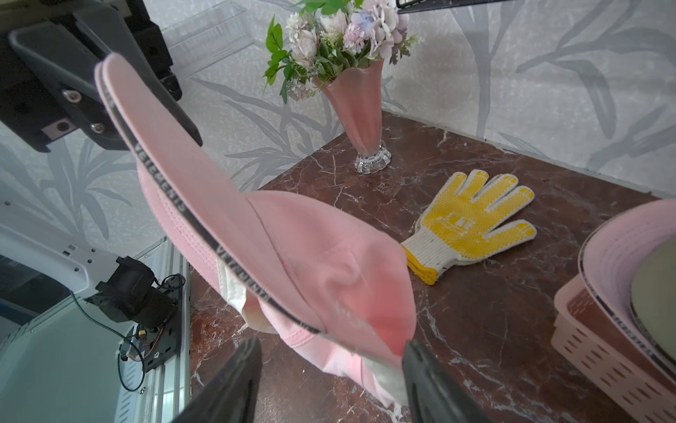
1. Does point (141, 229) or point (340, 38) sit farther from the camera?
point (141, 229)
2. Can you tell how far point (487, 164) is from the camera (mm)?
467
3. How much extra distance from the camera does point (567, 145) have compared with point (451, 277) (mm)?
62
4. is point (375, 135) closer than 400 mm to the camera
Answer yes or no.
no
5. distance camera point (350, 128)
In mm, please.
520
